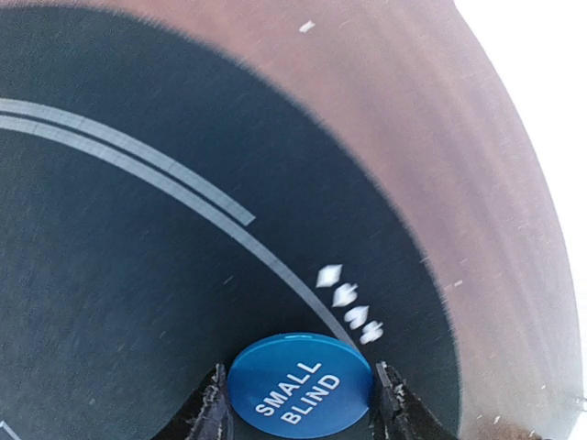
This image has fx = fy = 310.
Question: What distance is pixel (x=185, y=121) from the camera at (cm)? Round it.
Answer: 10

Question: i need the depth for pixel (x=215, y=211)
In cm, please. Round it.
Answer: 10

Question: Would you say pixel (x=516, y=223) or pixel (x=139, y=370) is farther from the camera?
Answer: pixel (x=516, y=223)

